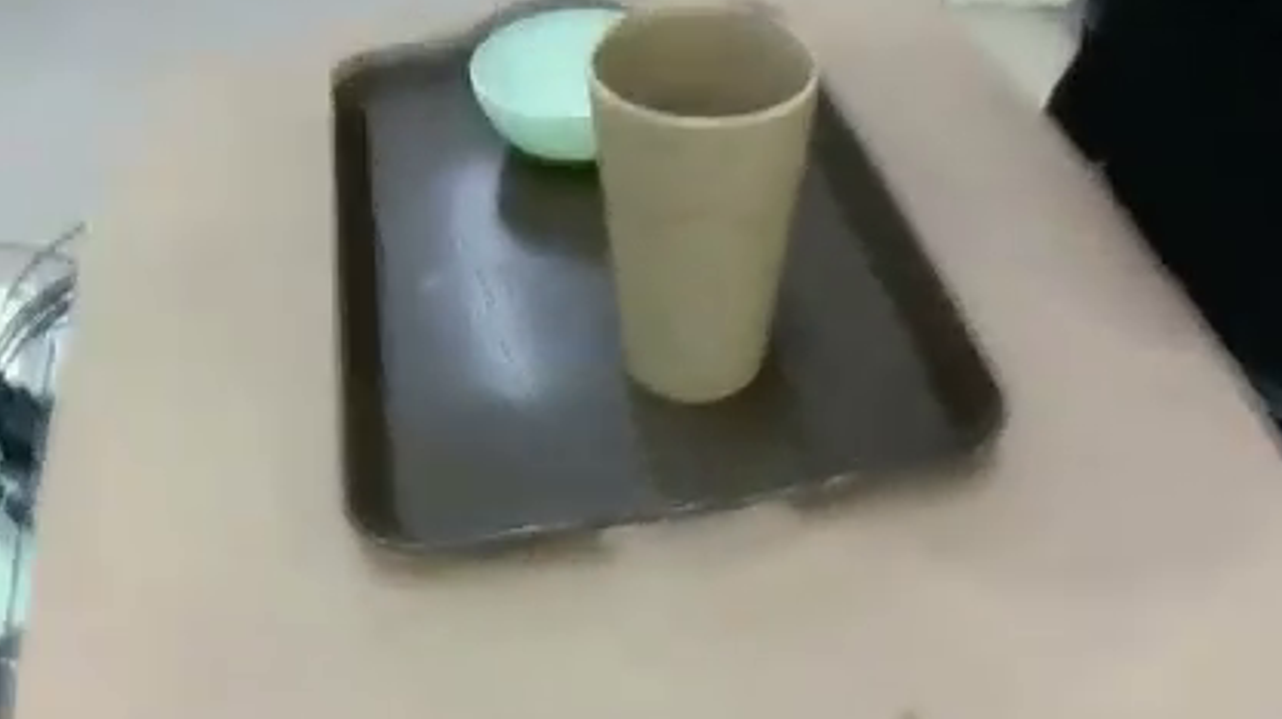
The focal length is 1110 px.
Is the tan cup over 40 millimeters wide? Reply YES or NO.

YES

Where the bowl near (x=533, y=62) currently is, that's where the tan cup near (x=702, y=90) should go; what's the move in the camera's left/right, up/down and forward/back directions? In mm, please.

71 millimeters to the left, then 75 millimeters up, then 159 millimeters forward

